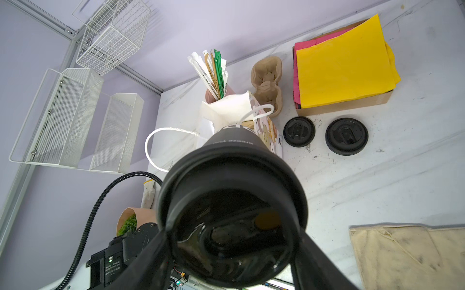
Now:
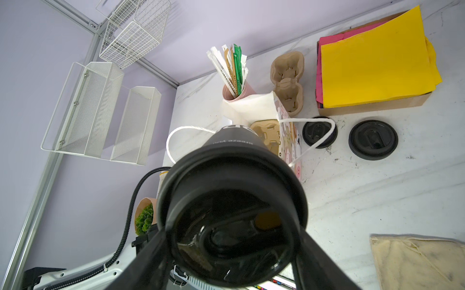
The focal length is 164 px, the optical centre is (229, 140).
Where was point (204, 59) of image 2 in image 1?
[187, 65]
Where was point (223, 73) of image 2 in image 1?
[205, 78]
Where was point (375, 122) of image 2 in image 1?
[347, 120]
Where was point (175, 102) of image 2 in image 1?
[159, 108]
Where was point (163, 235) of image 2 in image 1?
on the gripper
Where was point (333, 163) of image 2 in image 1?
[313, 160]
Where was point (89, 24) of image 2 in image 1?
[65, 30]
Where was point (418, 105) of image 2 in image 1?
[383, 103]
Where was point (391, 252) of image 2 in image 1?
[368, 242]
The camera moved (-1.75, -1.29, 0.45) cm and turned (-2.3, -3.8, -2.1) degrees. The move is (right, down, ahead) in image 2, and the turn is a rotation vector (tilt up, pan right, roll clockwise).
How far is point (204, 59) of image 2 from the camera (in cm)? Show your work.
Match in image 1: (187, 65)
Lens distortion: small, but non-square pixels can throw off triangulation
Depth by eye ~ 78.3 cm
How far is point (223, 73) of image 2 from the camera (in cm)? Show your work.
Match in image 1: (205, 78)
Lens distortion: small
Corrected for the turn = (205, 78) rotated by (2.3, 3.8, 2.1) degrees = (218, 70)
Parallax in x = 218 - 223 = -5 px, too small to triangulate
Depth by eye ~ 55.4 cm
